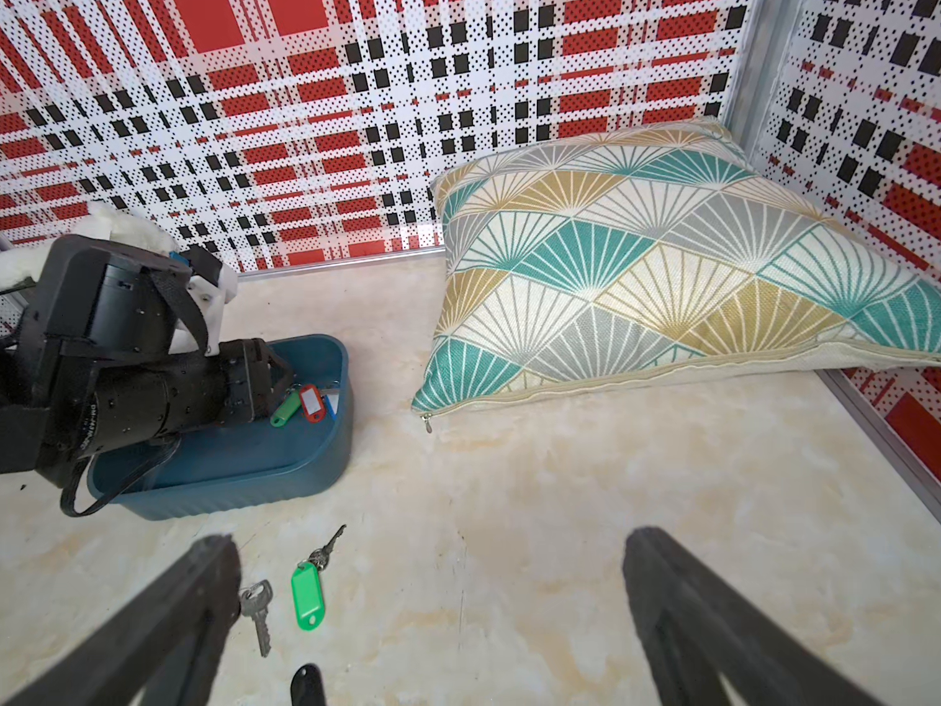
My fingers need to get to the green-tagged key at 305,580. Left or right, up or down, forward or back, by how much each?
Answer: Go 0.105 m to the left, 0.248 m down and 0.163 m forward.
